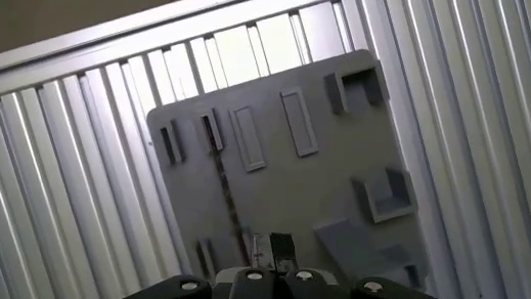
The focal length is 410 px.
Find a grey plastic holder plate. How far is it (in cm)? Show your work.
Position in the image: (304, 134)
Opposite edges: (179, 225), (401, 165)
Size in pixels = sqrt((401 - 179)^2 + (225 - 165)^2) = 230 px
True size ≈ 20.4 cm
Depth = focal length * true size / size in pixels = 410 * 20.4 / 230 = 36.4 cm
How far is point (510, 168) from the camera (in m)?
0.37
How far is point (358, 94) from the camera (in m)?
0.36
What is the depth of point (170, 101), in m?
0.36
